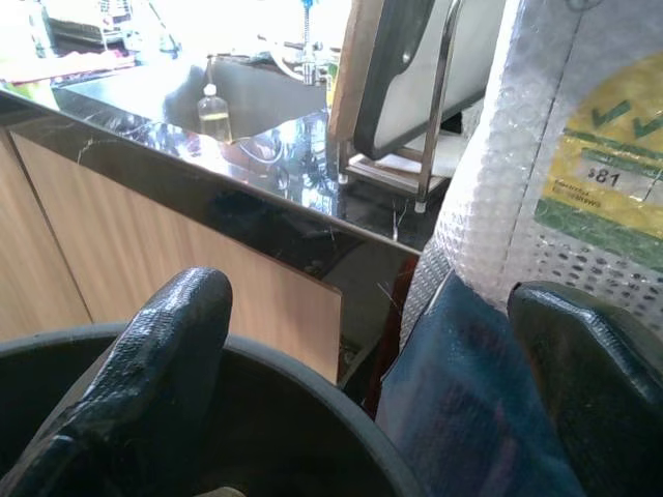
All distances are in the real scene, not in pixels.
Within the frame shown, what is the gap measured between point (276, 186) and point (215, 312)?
459 millimetres

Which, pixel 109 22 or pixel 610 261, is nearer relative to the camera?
pixel 610 261

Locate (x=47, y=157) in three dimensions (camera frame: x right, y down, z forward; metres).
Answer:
(-0.644, -0.203, 0.935)

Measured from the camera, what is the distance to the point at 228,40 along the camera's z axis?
1196mm

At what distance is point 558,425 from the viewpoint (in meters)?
0.079

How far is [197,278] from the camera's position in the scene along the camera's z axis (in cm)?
9.0

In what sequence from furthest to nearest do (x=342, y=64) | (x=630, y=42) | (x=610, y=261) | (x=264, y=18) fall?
(x=264, y=18) → (x=342, y=64) → (x=610, y=261) → (x=630, y=42)

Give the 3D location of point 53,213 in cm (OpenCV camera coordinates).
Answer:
(-74.5, -9.2, 110.7)

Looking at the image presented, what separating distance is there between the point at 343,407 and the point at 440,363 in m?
0.164

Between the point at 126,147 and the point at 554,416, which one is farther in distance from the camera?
the point at 126,147

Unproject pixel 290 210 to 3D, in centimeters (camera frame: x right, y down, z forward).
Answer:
(-5.3, -4.5, 50.8)

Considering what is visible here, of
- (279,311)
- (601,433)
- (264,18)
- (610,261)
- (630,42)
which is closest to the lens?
(601,433)

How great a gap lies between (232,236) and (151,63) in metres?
0.792

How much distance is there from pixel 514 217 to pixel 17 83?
3.771 feet

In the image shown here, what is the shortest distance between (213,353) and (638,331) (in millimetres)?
77

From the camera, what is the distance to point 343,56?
38.9 centimetres

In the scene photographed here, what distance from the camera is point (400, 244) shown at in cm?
42.6

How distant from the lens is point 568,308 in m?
0.080

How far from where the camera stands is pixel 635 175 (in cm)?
16.0

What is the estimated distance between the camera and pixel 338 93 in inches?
16.41

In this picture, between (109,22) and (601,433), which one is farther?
(109,22)

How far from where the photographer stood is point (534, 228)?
0.653 feet

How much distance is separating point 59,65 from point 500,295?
125.7 centimetres
